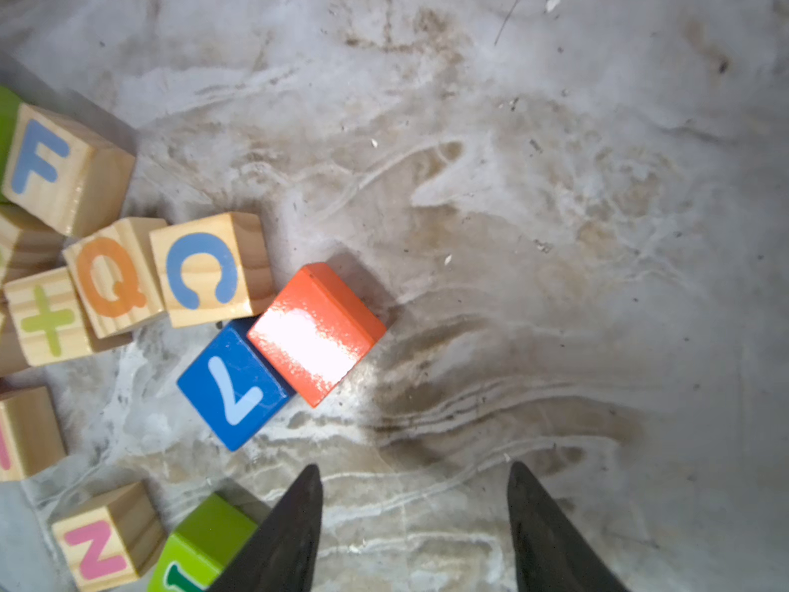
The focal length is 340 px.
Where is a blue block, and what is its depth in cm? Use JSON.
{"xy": [231, 383], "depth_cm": 10.4}
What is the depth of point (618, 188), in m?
0.093
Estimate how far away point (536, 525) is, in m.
0.074
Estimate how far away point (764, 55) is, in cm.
8.3
